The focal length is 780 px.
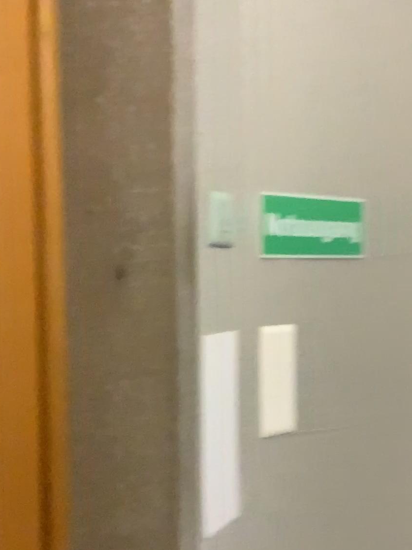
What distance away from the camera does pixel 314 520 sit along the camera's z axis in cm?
154

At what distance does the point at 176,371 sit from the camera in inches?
42.9

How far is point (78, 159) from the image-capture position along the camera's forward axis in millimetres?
1119

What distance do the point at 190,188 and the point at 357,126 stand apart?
65 cm

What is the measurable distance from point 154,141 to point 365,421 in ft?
2.73

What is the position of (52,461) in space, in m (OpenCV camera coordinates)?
(-0.22, 0.27, 1.12)

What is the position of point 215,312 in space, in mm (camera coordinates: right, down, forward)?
(17, 64, 1320)

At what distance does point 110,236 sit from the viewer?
1.10m

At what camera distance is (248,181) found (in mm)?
1403

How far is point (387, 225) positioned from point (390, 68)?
33 centimetres

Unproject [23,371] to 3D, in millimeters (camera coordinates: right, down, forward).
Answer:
(-252, 133, 1085)

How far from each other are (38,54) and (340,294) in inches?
30.8

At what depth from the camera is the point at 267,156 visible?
143cm

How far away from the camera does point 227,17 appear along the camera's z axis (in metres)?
1.30

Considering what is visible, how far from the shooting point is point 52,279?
1.11 meters

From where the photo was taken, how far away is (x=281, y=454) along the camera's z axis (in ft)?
4.76
